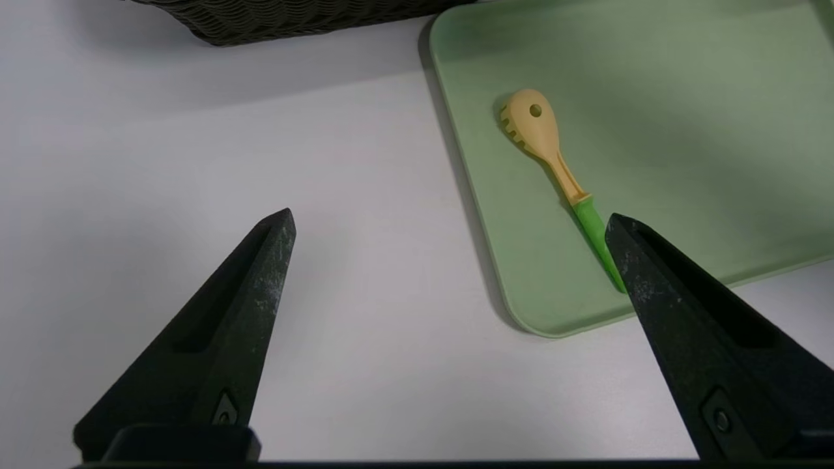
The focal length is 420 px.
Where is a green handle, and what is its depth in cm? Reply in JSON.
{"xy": [583, 209], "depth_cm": 31.0}
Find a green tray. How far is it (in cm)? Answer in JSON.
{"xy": [685, 83], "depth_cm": 35.7}
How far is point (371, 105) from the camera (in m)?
0.32
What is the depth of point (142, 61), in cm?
31.1
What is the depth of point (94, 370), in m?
0.26
